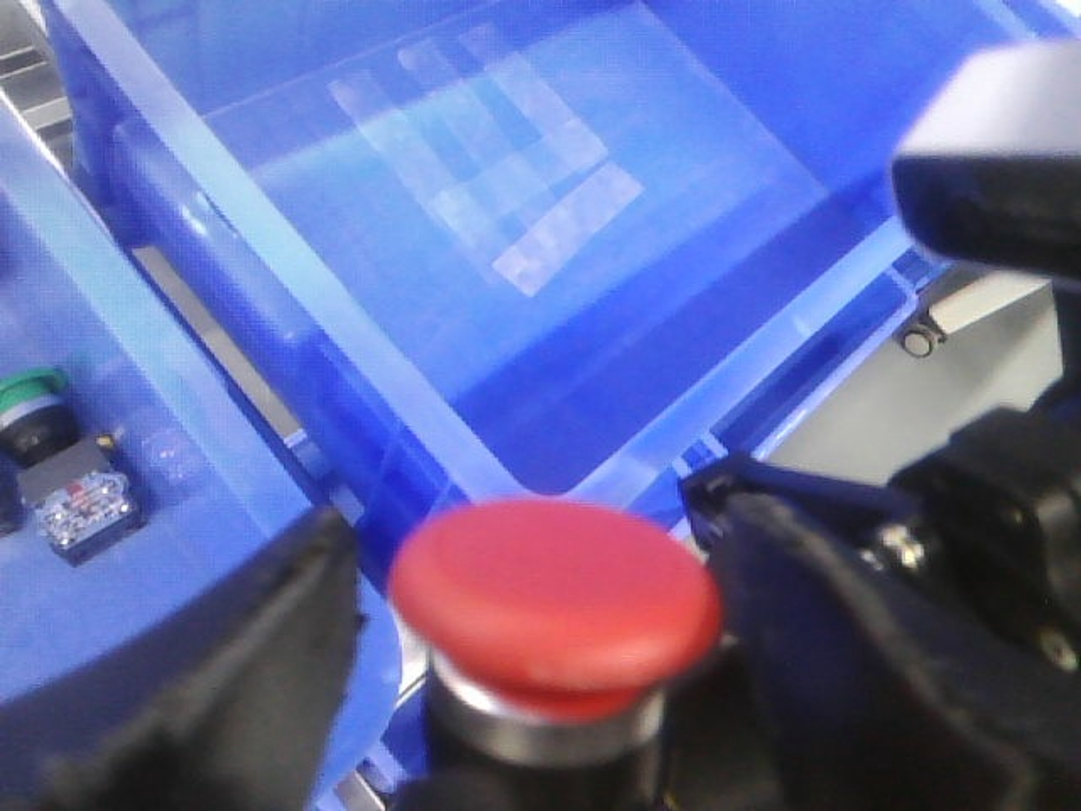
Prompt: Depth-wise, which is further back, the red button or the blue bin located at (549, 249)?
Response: blue bin

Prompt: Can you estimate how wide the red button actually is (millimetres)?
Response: 31

